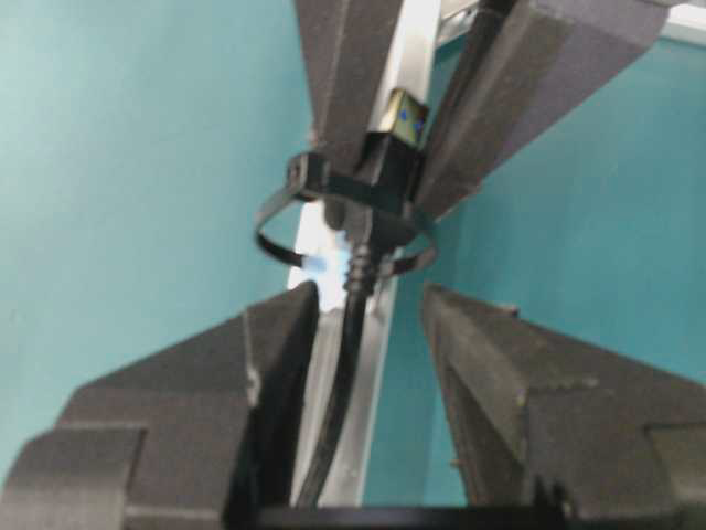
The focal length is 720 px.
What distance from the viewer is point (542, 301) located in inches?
9.16

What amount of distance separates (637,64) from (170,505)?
0.252m

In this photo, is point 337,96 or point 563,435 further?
point 337,96

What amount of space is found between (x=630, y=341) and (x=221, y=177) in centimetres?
14.3

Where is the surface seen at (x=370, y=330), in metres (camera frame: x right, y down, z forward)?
(0.006, 0.015, 0.194)

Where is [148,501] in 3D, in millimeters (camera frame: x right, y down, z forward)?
(-18, 20, 64)

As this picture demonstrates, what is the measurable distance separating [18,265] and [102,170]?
0.129 feet

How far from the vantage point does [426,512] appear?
67 millimetres

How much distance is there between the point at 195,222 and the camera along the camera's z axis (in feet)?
0.751

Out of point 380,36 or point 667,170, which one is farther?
point 667,170

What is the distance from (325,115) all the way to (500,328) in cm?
5.3

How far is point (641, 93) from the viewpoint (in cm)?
25.8

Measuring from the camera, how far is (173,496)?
0.211 ft

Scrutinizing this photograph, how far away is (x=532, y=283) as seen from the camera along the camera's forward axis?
0.234 m

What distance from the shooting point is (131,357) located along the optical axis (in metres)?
0.215

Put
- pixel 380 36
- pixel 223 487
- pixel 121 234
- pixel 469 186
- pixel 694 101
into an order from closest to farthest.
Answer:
pixel 223 487, pixel 380 36, pixel 469 186, pixel 121 234, pixel 694 101

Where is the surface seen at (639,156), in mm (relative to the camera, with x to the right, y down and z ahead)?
(102, -42, 251)

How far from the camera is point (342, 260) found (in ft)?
0.622

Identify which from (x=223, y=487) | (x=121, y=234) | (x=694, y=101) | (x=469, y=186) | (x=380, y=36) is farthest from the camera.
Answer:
(x=694, y=101)

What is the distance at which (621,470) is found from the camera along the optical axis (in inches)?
2.67

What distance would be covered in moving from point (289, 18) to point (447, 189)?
137mm

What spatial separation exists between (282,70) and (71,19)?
7.4 centimetres

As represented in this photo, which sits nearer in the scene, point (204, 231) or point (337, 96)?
point (337, 96)
